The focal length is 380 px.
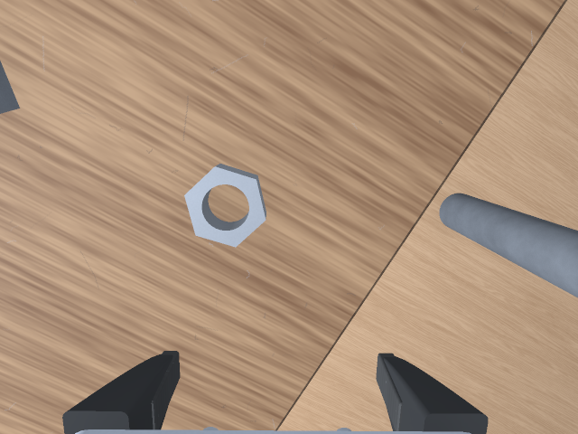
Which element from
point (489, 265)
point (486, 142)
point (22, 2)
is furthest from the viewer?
point (489, 265)

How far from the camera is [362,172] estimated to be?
183mm

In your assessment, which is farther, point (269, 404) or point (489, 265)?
point (489, 265)

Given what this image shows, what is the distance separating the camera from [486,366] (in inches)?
40.79

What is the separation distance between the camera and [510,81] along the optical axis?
6.97 inches

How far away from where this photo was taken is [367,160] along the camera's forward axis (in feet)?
0.596

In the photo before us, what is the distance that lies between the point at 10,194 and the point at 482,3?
0.233 m

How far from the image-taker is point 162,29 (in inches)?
6.52

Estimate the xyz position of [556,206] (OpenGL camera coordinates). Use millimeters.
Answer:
(666, 26, -944)

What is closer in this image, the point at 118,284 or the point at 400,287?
the point at 118,284

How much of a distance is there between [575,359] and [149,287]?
1260mm

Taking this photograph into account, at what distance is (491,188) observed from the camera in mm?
927

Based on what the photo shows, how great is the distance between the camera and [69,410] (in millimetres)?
100

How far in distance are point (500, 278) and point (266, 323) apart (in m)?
0.966

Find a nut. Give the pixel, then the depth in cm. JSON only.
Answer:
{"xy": [216, 225], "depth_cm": 17.3}

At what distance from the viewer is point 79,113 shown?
0.563ft

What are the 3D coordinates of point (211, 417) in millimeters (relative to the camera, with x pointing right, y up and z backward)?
(-43, -110, -209)

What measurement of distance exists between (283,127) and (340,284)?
8.3 centimetres
